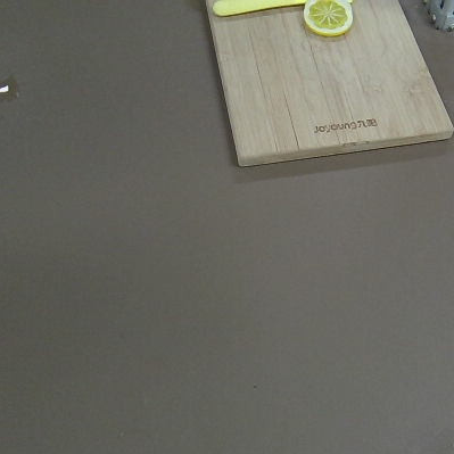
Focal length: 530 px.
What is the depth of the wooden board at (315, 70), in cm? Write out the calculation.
True span ≈ 23.5 cm
Endpoints: (223, 83), (421, 56)
Span in the image = √((421 - 223)² + (83 - 56)²) = 200 px
Distance from the camera = focal length × true span / span in the image = 530 × 23.5 / 200 = 62.3 cm
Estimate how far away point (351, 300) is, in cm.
49.7
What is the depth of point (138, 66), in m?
0.61
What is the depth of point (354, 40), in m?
0.62
